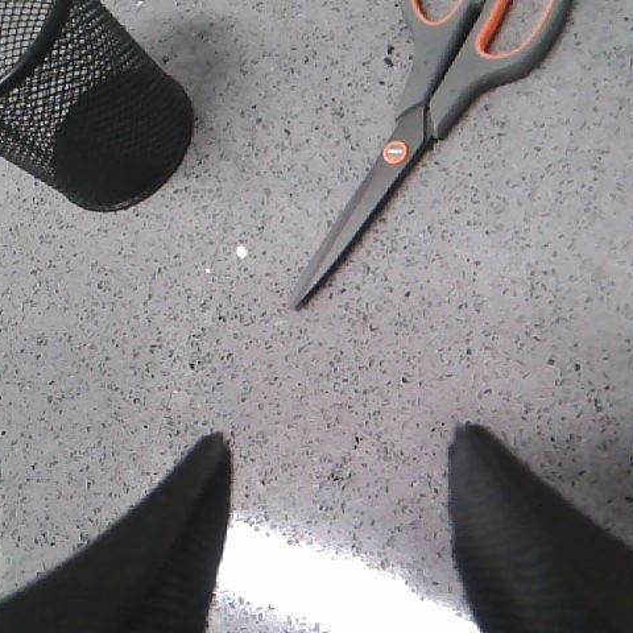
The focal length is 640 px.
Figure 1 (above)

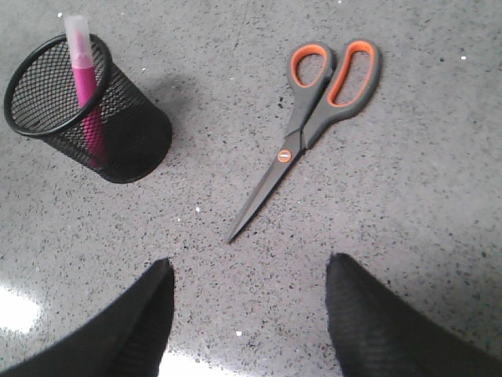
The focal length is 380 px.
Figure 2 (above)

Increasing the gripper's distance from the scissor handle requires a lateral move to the left.
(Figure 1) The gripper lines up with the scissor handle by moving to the right.
